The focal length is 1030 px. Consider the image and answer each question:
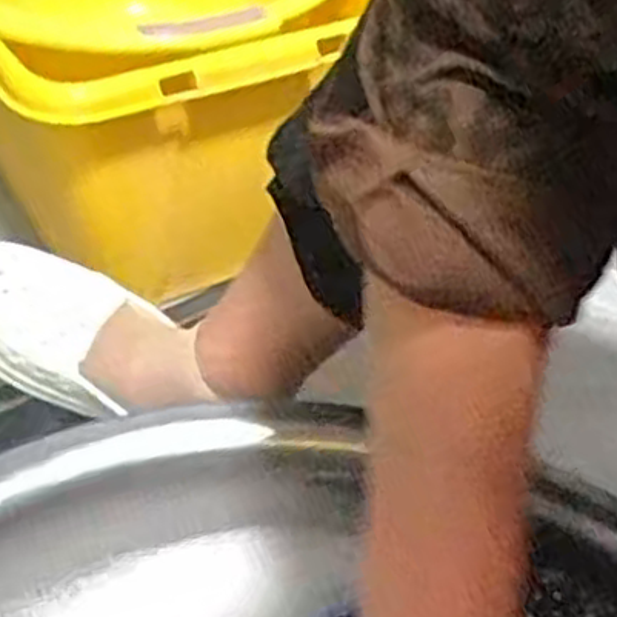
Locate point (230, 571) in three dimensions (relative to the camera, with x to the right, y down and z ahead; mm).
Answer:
(-45, 152, 591)

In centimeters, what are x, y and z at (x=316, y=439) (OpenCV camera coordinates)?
(0.4, 7.4, 57.8)

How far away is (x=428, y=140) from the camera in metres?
0.338

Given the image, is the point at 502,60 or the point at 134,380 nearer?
the point at 502,60

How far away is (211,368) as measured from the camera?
0.655m

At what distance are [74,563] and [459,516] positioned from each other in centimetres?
29.6

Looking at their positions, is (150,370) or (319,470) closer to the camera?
(319,470)

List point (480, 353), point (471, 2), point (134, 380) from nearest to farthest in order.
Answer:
1. point (471, 2)
2. point (480, 353)
3. point (134, 380)

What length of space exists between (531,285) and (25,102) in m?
0.418

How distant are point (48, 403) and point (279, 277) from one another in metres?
0.202

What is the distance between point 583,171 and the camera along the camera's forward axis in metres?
0.350

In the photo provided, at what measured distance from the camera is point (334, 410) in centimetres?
57.4

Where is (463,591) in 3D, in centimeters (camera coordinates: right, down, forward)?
(5.3, 9.6, 34.7)

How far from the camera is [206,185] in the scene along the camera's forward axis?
794mm

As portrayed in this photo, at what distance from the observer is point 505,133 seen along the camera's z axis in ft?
1.096

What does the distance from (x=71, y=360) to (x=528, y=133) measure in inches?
16.33

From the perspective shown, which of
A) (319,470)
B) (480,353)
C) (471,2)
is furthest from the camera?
(319,470)

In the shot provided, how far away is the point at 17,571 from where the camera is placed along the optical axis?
0.557 metres

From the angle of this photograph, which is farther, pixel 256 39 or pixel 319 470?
pixel 256 39

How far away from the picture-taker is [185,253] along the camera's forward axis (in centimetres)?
85.1

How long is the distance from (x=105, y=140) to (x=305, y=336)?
0.683 ft

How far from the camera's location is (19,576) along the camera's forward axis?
1.832ft

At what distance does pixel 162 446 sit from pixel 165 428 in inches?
0.44
